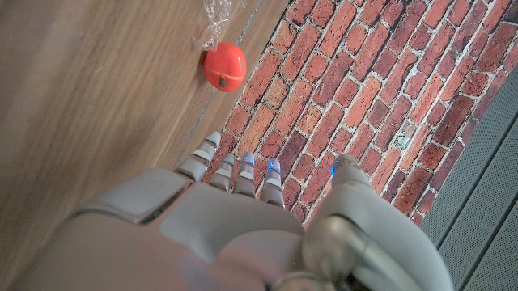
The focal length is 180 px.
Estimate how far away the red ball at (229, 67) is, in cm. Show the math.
True span ≈ 5.4 cm
Edges: (204, 67), (245, 67)
Apparent span = 245 − 204 = 41 px
Depth = focal length × true span ÷ apparent span = 180 × 5.4 ÷ 41 = 23.7 cm
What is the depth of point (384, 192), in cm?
67.9
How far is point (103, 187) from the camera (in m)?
0.180
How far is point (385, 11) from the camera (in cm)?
61.6
